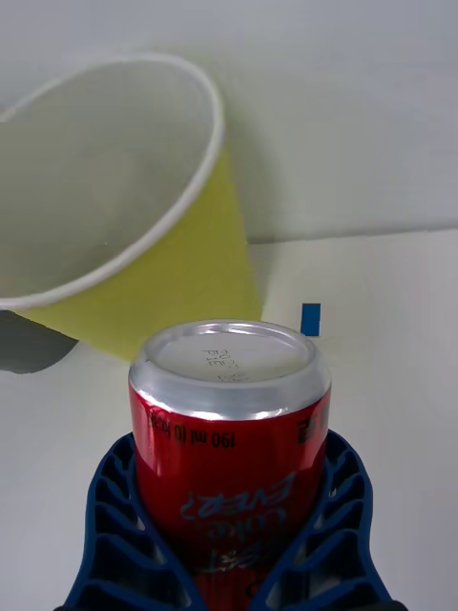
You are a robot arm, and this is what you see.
(1) distance from camera to the spot at [161, 211]?
Solution: 0.392 m
(2) distance from camera to the spot at [42, 250]?
Solution: 0.328 m
(3) distance from camera to the spot at [64, 137]?
Solution: 0.313 m
(4) distance from camera to the spot at [267, 228]?
Solution: 0.437 m
